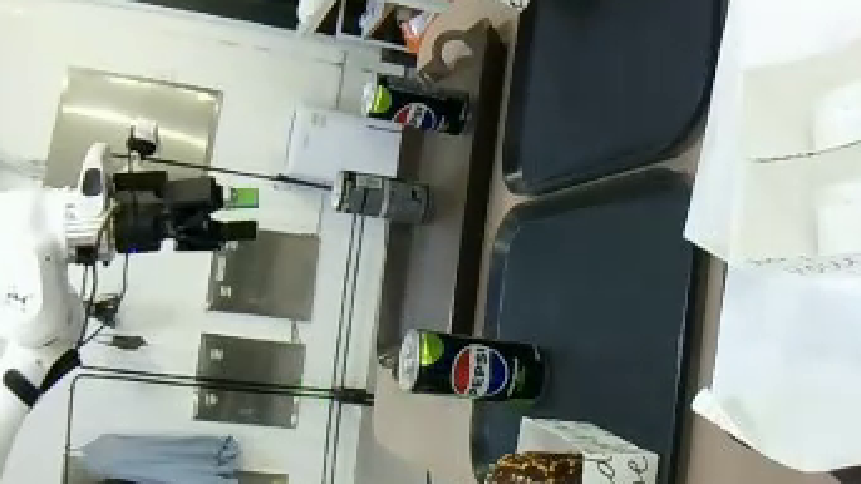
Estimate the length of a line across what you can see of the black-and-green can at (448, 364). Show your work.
Actual size ≈ 11.8 cm
Edge pixels: (397, 358), (542, 375)
Apparent size = √((542 - 397)² + (375 - 358)²) = 146 px
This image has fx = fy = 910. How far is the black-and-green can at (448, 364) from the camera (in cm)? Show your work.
Depth = focal length · actual size / apparent size = 910 · 11.8 / 146 = 73.5 cm
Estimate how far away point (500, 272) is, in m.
0.848
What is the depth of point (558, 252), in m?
0.749
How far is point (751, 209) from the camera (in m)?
0.448
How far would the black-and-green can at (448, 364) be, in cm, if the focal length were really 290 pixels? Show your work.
Depth = focal length · actual size / apparent size = 290 · 11.8 / 146 = 23.4 cm
